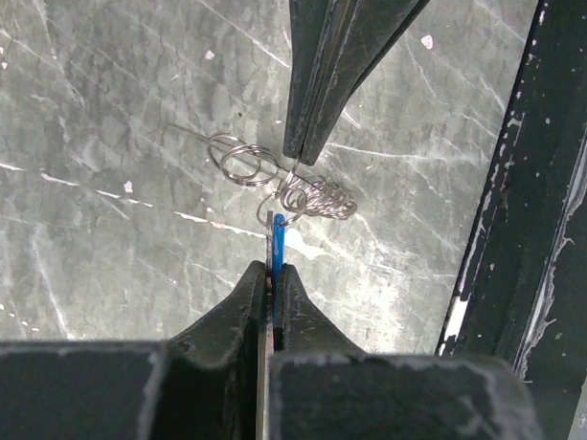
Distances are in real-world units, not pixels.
Prompt: Length of the straight line joining the point at (85, 297) and the point at (194, 218)?
Response: Around 4 inches, point to point.

Prompt: In the actual world, the point at (310, 37) is how far from the point at (430, 102)?
Response: Straight line: 9 inches.

Prompt: Which one is closer to the lens, the point at (310, 37) or the point at (85, 297), in this image?
Response: The point at (310, 37), it seems.

Prompt: Compute the depth of the point at (194, 218) in camera coordinates.
Response: 12 inches or so.

Prompt: What's the z-distance of the point at (420, 334) from the camera?
Response: That's 12 inches.

